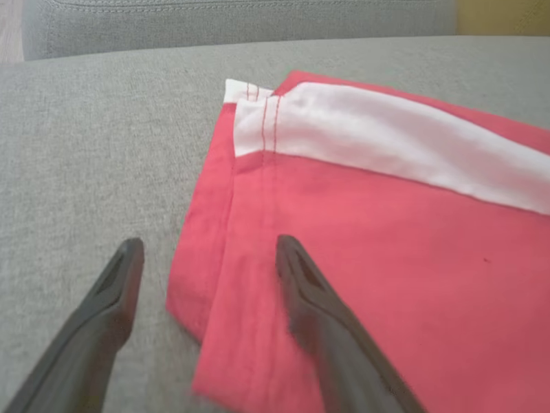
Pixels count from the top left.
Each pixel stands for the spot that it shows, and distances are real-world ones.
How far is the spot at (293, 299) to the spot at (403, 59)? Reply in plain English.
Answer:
Best guess: 0.222 m.
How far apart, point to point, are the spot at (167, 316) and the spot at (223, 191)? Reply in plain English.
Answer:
I'd say 0.054 m.
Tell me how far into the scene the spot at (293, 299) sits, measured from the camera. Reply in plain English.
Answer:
The camera is 0.087 m from the spot at (293, 299).
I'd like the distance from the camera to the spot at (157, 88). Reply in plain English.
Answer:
Estimated at 0.184 m.
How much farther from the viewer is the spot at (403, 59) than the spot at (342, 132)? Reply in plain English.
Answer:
That's about 0.105 m.
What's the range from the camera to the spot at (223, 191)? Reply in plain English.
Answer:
About 0.137 m.
